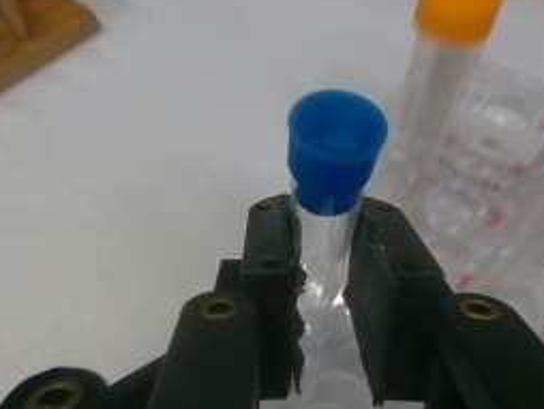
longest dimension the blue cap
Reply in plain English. My estimate is 0.7 inches.
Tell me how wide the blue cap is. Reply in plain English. It measures about 0.5 inches.
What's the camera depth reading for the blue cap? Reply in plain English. Roughly 2.6 inches.
